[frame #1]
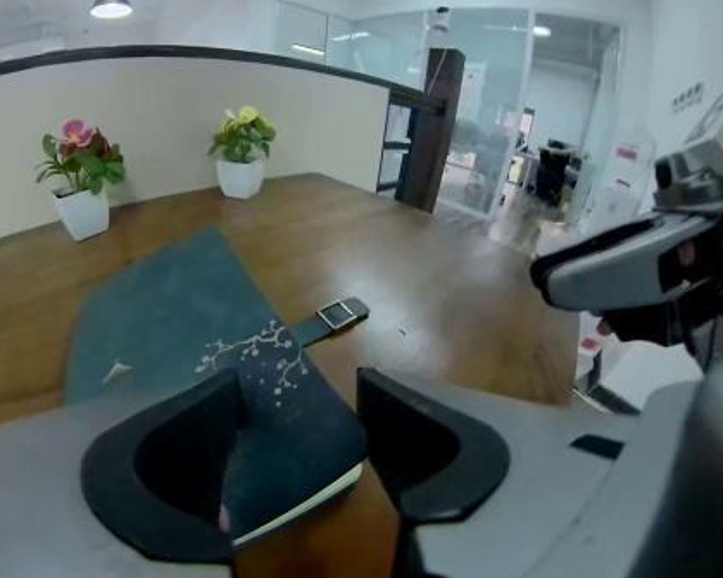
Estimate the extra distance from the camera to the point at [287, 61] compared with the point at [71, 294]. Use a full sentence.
The offset in depth of the point at [287, 61] relative to the point at [71, 294] is 9.7 in.
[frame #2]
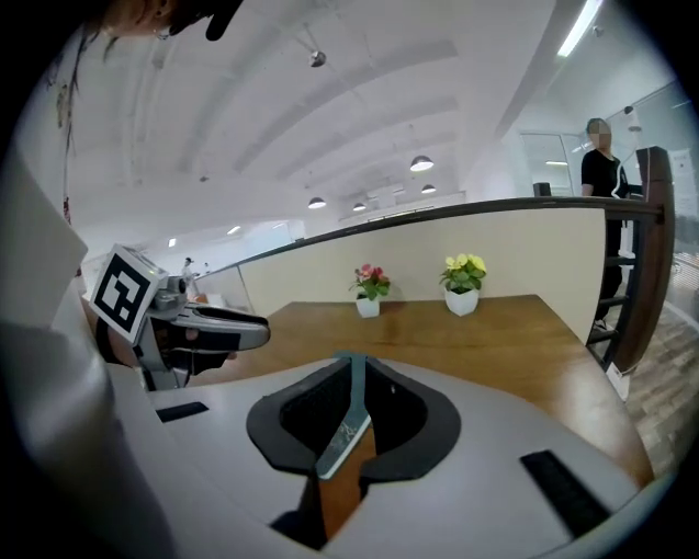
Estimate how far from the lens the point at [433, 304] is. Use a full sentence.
The depth of the point at [433, 304] is 18.5 in.
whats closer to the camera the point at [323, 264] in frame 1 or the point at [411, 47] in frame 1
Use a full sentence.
Comparing the point at [323, 264] in frame 1 and the point at [411, 47] in frame 1, the smaller distance from the camera belongs to the point at [323, 264] in frame 1.
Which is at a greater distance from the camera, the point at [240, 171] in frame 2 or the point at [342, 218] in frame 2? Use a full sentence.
Between the point at [240, 171] in frame 2 and the point at [342, 218] in frame 2, the one lying at greater depth is the point at [342, 218] in frame 2.
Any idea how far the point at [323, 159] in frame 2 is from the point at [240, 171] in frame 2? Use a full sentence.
A string stretched from the point at [323, 159] in frame 2 to the point at [240, 171] in frame 2 would measure 88.7 in.
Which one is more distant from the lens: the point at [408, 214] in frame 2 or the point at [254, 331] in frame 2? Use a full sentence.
Depth comparison of the point at [408, 214] in frame 2 and the point at [254, 331] in frame 2: the farther is the point at [408, 214] in frame 2.
